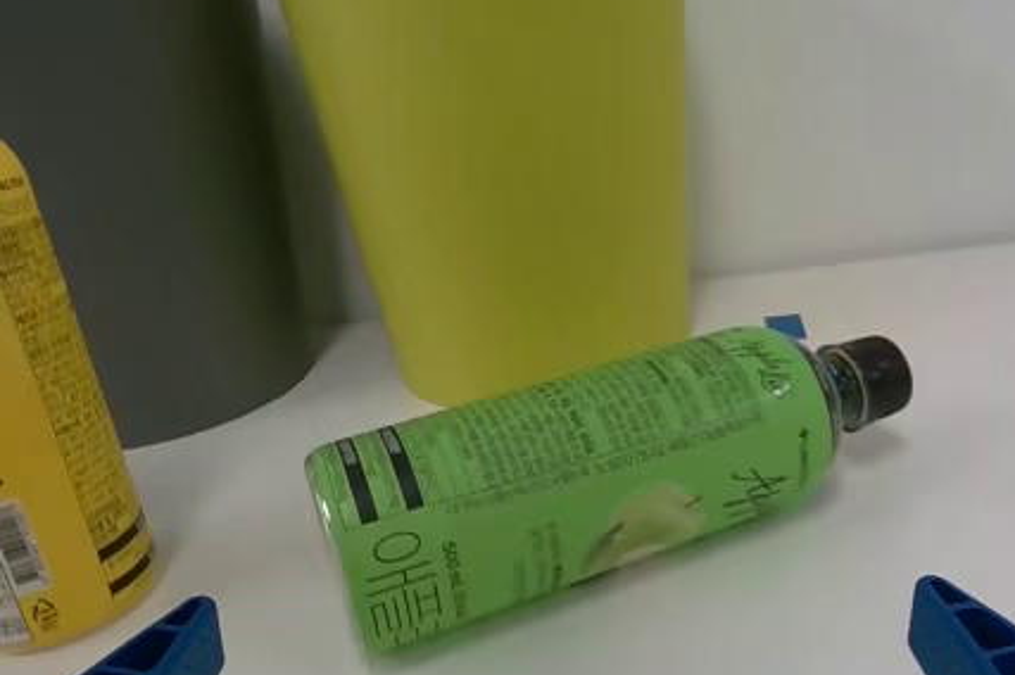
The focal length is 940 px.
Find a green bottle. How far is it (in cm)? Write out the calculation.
Position in the image: (597, 495)
Edge pixels: (589, 371), (650, 554)
Span in the image = sqrt((650 - 589)^2 + (554 - 371)^2) = 193 px
Real span: about 6.0 cm
Depth = focal length * real span / span in the image = 940 * 6.0 / 193 = 29.2 cm
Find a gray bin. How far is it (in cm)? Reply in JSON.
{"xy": [141, 188], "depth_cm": 42.6}
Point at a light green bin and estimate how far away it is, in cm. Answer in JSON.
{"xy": [509, 131], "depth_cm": 39.1}
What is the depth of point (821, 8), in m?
0.533
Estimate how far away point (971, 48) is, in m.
0.538
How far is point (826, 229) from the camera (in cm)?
58.3
